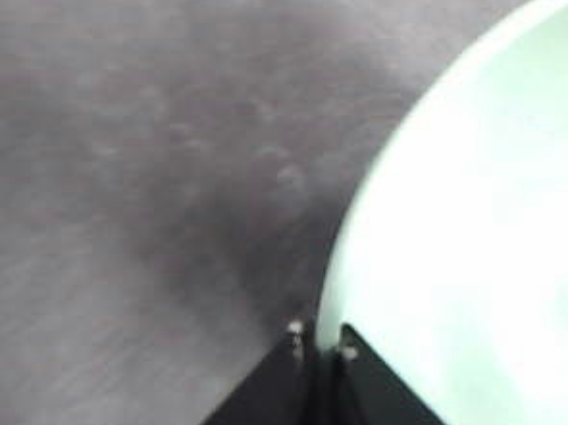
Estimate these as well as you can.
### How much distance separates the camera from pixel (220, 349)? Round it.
Roughly 13 inches from the viewpoint.

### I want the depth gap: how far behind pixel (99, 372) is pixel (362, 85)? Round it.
3 inches more distance.

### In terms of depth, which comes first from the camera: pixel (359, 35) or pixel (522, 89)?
Pixel (522, 89) is closer.

